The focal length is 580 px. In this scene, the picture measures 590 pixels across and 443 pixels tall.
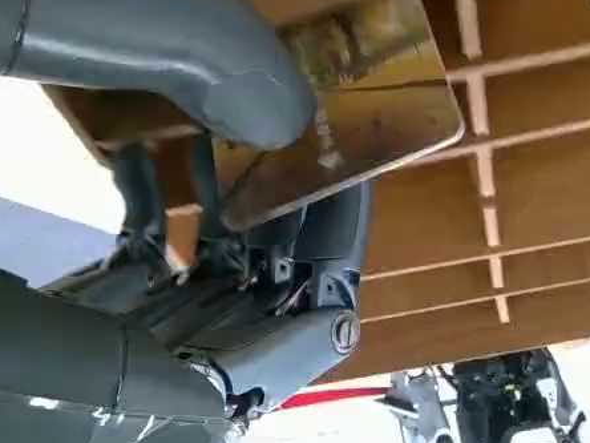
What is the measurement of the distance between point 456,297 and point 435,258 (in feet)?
0.086

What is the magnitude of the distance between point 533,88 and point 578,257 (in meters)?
0.077

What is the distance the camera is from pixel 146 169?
0.530 ft

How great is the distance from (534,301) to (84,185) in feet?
0.847

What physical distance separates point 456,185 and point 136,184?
0.109 metres

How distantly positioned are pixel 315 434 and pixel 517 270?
316.68 inches

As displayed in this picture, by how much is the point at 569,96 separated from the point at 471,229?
0.189 feet

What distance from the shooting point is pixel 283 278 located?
15.1cm

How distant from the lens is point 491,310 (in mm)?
231

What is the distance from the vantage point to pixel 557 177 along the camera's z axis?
0.191m

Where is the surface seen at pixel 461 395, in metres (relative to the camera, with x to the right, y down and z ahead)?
(0.586, 0.612, 2.021)

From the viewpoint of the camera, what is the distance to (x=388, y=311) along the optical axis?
222 mm

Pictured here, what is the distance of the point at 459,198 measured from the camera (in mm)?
199

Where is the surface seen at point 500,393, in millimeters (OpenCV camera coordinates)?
(716, 598, 2000)

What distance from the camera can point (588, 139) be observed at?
0.631ft

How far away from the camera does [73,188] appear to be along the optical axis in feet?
1.148

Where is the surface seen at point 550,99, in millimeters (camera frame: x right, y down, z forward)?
(70, -33, 154)

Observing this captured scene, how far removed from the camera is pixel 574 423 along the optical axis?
6.659 feet
